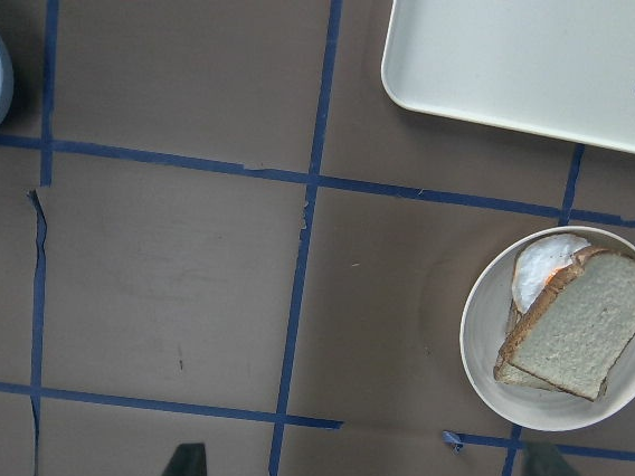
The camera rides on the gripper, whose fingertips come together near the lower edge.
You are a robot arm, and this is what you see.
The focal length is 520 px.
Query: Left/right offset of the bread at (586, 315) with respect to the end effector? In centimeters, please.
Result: right by 22.8
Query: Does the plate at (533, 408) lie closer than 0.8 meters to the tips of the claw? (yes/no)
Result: yes
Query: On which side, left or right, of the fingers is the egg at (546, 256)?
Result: right
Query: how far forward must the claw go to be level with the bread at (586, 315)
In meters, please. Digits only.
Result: 0.306
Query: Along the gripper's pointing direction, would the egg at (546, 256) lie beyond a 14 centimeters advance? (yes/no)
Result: yes
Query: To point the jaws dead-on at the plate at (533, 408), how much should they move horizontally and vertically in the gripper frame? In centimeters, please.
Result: right by 20.0, down by 11.7
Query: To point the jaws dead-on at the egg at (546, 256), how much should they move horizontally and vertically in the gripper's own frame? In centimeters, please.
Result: right by 19.4, up by 3.7
